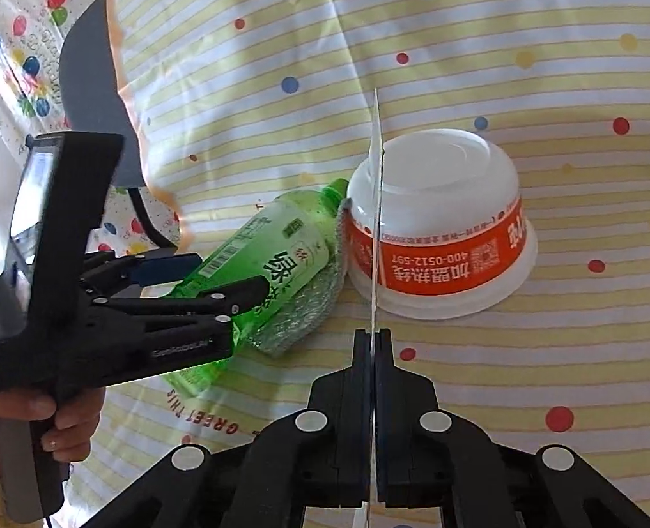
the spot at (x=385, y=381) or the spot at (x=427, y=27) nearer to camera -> The spot at (x=385, y=381).
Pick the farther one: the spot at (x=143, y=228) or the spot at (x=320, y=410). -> The spot at (x=143, y=228).
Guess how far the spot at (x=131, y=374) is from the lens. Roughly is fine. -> 15 centimeters.
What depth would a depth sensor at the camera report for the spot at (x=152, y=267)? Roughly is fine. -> 25 centimeters.
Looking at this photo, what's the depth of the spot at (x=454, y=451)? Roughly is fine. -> 7 centimeters.
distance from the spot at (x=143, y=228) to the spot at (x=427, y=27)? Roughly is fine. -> 49 centimeters.
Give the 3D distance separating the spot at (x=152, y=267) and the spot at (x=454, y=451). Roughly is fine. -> 24 centimeters.
